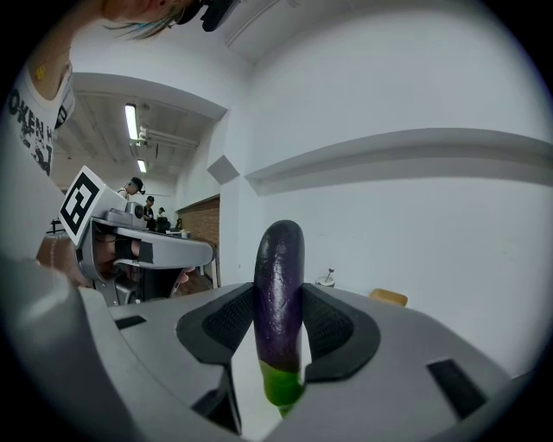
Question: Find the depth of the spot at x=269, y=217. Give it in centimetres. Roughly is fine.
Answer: 108 centimetres.

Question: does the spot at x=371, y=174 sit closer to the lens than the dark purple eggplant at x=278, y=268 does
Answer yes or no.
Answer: No.

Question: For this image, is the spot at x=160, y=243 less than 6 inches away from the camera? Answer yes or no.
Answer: Yes.

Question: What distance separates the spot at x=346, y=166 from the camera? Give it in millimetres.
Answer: 649 millimetres.

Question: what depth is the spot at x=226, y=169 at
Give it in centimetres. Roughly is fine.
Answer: 109 centimetres.

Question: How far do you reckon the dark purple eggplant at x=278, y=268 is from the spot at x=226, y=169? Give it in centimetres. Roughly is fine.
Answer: 119 centimetres.

